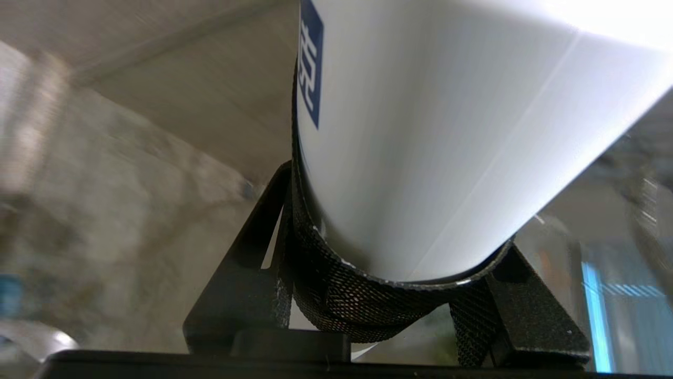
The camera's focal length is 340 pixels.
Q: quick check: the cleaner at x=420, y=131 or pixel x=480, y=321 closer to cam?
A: the cleaner at x=420, y=131
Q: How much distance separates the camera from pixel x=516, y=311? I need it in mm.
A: 71mm
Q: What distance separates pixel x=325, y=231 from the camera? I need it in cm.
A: 7.2cm
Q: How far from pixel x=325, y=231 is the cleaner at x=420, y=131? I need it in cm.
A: 3.3cm
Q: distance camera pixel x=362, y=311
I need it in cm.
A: 8.6cm
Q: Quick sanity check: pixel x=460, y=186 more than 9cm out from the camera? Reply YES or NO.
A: NO
